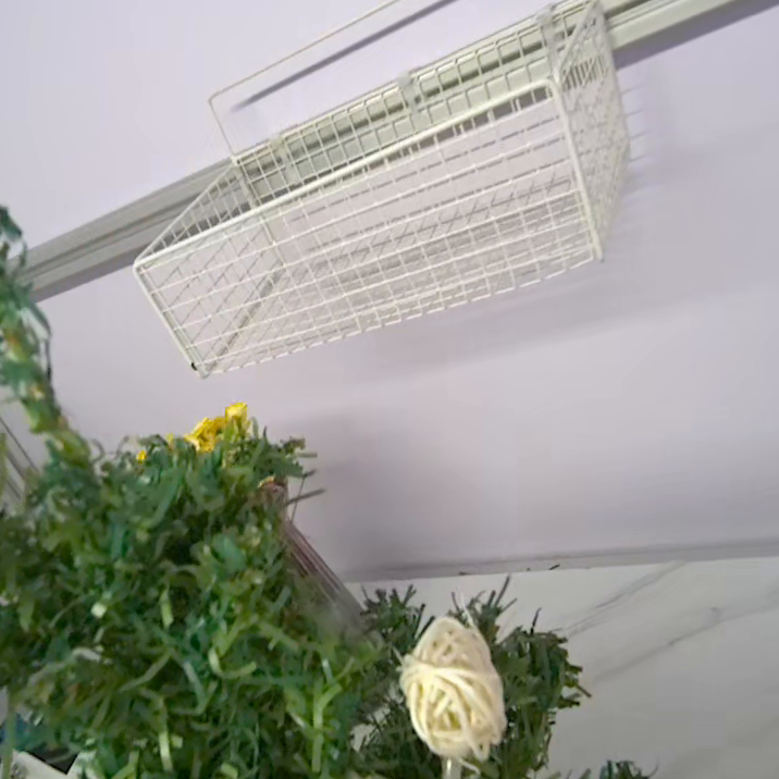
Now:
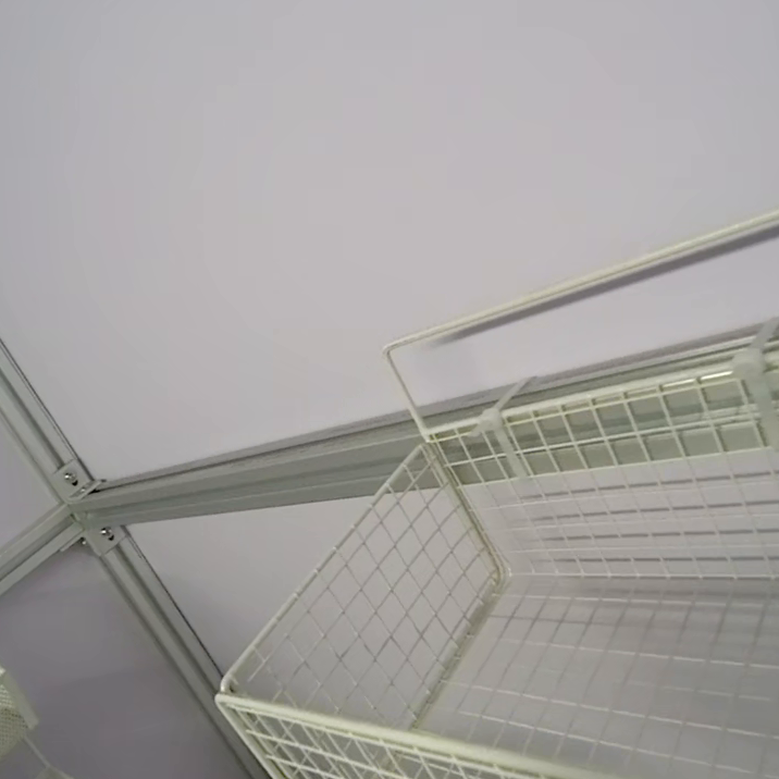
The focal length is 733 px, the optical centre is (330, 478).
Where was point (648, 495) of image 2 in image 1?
[364, 192]
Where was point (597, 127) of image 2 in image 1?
out of view
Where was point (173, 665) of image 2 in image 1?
out of view
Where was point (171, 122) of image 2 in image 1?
out of view
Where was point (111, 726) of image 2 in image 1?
out of view
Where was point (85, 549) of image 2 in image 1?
out of view
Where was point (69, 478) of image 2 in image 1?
out of view
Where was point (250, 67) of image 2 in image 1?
out of view
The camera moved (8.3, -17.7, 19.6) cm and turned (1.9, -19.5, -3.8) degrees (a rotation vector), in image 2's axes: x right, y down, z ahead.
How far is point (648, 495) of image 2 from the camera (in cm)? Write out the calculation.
In image 1: (364, 192)
Lens distortion: small, but non-square pixels can throw off triangulation
Depth ≈ 30.6 cm
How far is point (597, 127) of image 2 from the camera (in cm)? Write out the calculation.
In image 1: out of view, so can't triangulate
Depth ≈ 24.7 cm
